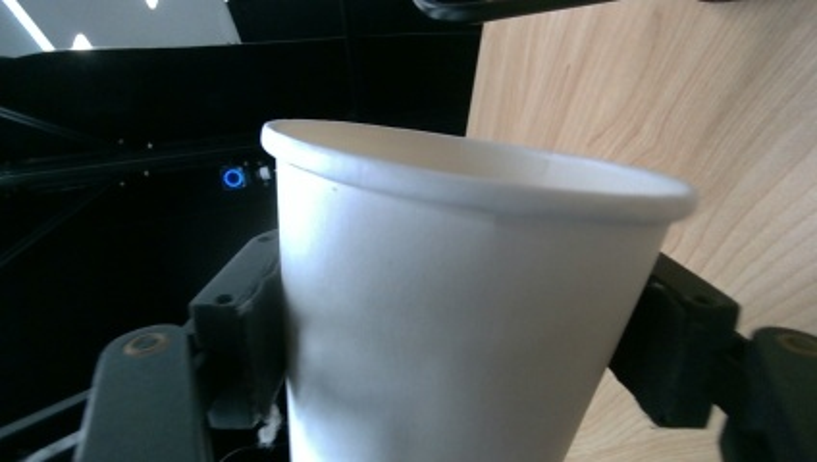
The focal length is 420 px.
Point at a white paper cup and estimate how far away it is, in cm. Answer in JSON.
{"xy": [469, 247], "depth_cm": 5.2}
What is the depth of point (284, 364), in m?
0.083
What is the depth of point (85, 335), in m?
1.288
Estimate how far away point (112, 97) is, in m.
1.175
